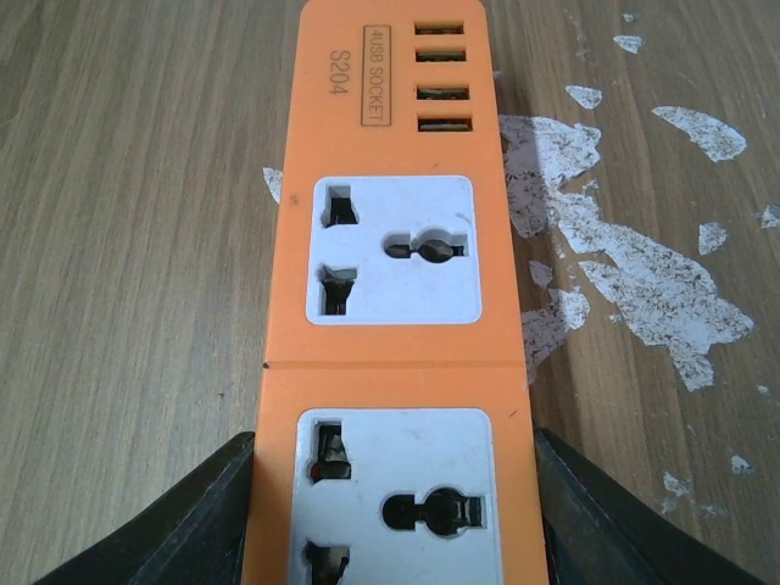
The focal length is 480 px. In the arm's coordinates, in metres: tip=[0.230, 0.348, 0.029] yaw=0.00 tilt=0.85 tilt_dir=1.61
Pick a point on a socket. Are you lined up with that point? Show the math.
Socket: at (410, 517)
Where the gripper would land if lowered vertically: (394, 458)
Gap right in the image ≈ 0.004 m
Gap up in the image ≈ -0.010 m
Image right, in the arm's axes = (cos(yaw), sin(yaw)) = (cos(0.00), sin(0.00)) = (1.000, 0.000)
Image up, in the arm's axes = (-sin(yaw), cos(yaw)) = (0.000, 1.000)
Move = gap right · image right + gap up · image up = 0.004 · (1.000, 0.000) + (-0.010) · (0.000, 1.000) = (0.004, -0.010) m
Target = tip + move = (0.230, 0.348) + (0.004, -0.010) = (0.234, 0.338) m
Distance to move = √(0.004² + (-0.010)²) = 0.011 m
Lined up (within 0.02 m)? 0.011 < 0.02, so yes
